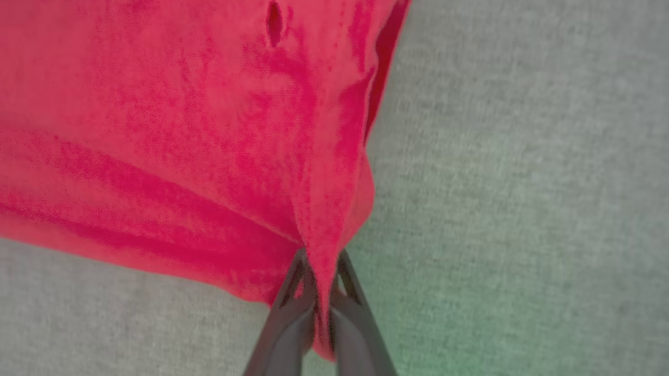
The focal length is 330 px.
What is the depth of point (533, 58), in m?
0.095
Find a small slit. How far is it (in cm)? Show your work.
Position in the image: (273, 23)
Endpoints: (274, 1), (274, 44)
Size in pixels = 44 - 1 = 43 px
Actual size ~ 1.2 cm
Distance = focal length * actual size / size in pixels = 330 * 1.2 / 43 = 9.2 cm
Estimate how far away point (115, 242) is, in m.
0.106
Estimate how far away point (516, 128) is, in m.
0.095
